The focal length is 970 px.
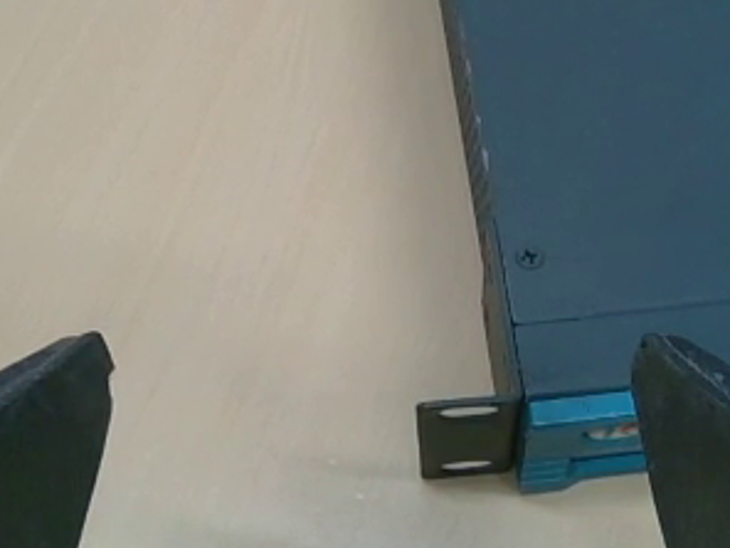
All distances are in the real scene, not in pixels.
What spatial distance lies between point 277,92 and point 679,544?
6.87 inches

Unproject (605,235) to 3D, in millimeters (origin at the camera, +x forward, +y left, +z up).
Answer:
(183, -46, 7)

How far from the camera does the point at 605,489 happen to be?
204 mm

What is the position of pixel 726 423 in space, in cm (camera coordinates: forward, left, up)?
(11.0, -4.2, -1.7)

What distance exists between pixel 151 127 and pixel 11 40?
0.058 metres

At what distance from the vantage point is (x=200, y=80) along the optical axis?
271mm

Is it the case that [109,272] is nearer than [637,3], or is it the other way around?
[637,3]

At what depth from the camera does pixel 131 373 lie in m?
0.229

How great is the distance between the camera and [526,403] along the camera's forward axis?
171 mm

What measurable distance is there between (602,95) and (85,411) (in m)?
0.122

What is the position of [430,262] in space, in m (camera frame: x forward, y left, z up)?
(0.235, -0.016, 0.003)

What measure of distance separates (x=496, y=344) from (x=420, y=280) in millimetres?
44

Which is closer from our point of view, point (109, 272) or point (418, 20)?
point (109, 272)

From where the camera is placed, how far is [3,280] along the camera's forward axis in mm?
245

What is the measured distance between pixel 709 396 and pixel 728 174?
0.086m

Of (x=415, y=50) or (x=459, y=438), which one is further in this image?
(x=415, y=50)

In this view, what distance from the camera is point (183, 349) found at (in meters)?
0.230

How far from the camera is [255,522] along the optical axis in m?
0.209

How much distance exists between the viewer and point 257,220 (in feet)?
0.808

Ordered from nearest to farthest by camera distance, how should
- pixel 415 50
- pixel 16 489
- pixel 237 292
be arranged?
pixel 16 489
pixel 237 292
pixel 415 50

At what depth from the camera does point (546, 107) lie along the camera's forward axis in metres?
0.199

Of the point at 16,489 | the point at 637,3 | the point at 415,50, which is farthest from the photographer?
the point at 415,50
